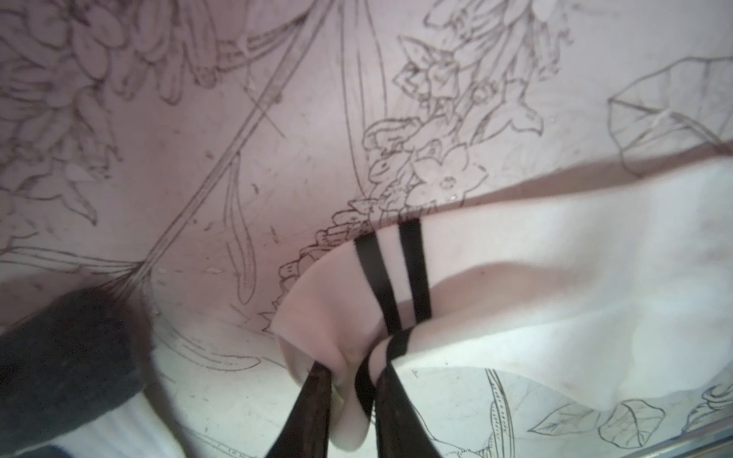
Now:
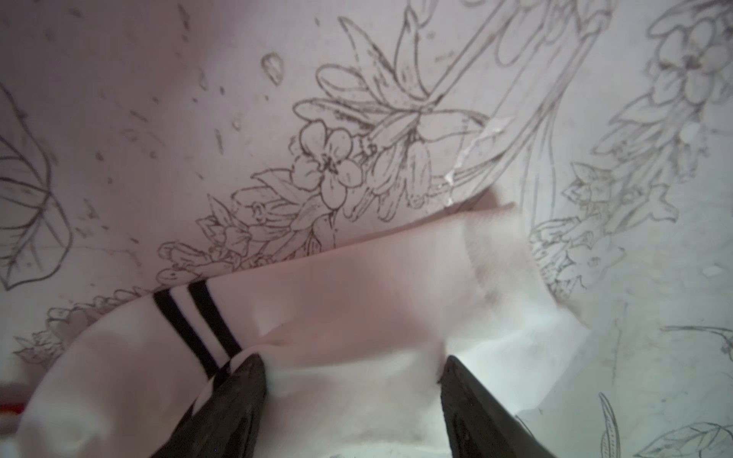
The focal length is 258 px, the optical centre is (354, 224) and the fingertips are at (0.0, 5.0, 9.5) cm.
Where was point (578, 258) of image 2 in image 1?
[428, 176]
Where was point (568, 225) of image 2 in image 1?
[408, 129]
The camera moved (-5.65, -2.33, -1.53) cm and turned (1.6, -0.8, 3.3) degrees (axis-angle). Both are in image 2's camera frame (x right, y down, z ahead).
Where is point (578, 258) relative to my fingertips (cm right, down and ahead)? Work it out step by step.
In image 1: (428, 176)
Lens distortion: small
With the camera's turn undone = (428, 176) rotated by (-1.6, 0.8, -3.3) degrees = (429, 179)
Parallax in x = 429 − 578 = -149 px
Pixels from centre = 429 − 354 = 75 px
Depth = (focal length × move right − pixels from centre × move ahead) ÷ parallax = (258 × (-5.65) − 75 × (-1.53)) ÷ (-149) = (-1457.7 − (-114.75)) ÷ (-149) = -1342.95 ÷ (-149) = 9.0 cm
Right of the camera = (x − centre x) × depth ÷ focal length = (578 − 354) × 9.0 ÷ 258 = 7.8 cm
Down from the camera = (y − centre y) × depth ÷ focal length = (258 − 224) × 9.0 ÷ 258 = 1.2 cm
From the fingertips = (right, down, depth) − fingertips = (7.8, 1.2, 9.0) − (0.0, 5.0, 9.5) = (7.8, -3.8, -0.5) cm
Between the fingers? no
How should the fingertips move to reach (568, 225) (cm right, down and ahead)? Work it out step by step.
In image 1: (408, 129)
Lens distortion: small
With the camera's turn undone = (408, 129) rotated by (-1.6, 0.8, -3.3) degrees = (406, 134)
Parallax in x = 406 − 568 = -162 px
Pixels from centre = 406 − 354 = 52 px
Depth = (focal length × move right − pixels from centre × move ahead) ÷ parallax = (258 × (-5.65) − 52 × (-1.53)) ÷ (-162) = (-1457.7 − (-79.56)) ÷ (-162) = -1378.14 ÷ (-162) = 8.5 cm
Right of the camera = (x − centre x) × depth ÷ focal length = (568 − 354) × 8.5 ÷ 258 = 7.1 cm
Down from the camera = (y − centre y) × depth ÷ focal length = (225 − 224) × 8.5 ÷ 258 = 0.0 cm
From the fingertips = (right, down, depth) − fingertips = (7.1, 0.0, 8.5) − (0.0, 5.0, 9.5) = (7.1, -5.0, -1.0) cm
Between the fingers? no
